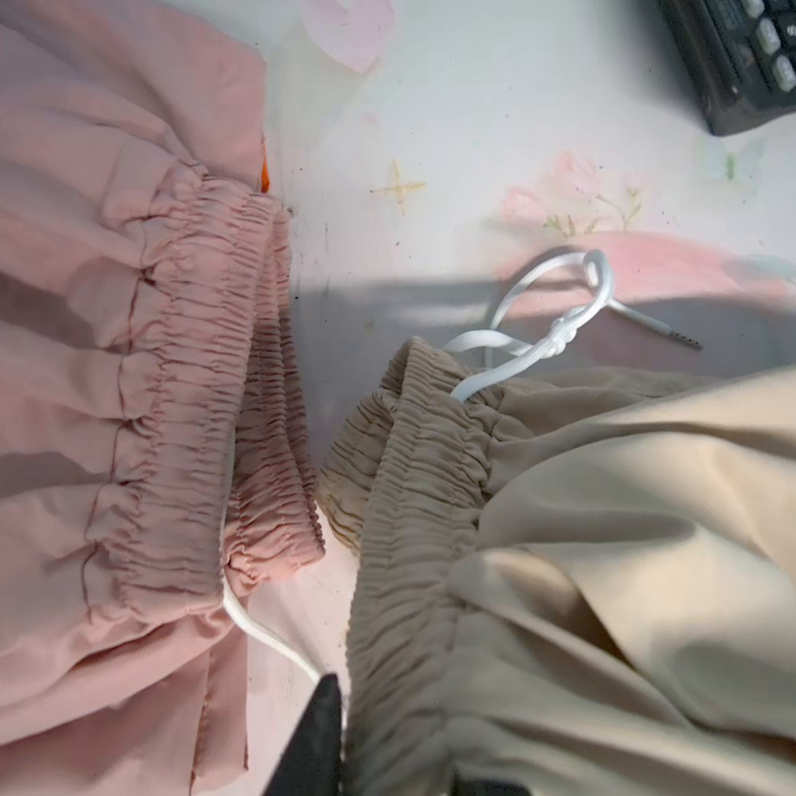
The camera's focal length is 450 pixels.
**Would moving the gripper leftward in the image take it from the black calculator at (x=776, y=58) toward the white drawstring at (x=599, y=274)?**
yes

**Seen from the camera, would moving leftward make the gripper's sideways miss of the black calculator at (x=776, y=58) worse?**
yes

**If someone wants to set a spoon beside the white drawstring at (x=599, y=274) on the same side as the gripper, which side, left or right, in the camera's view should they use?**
left

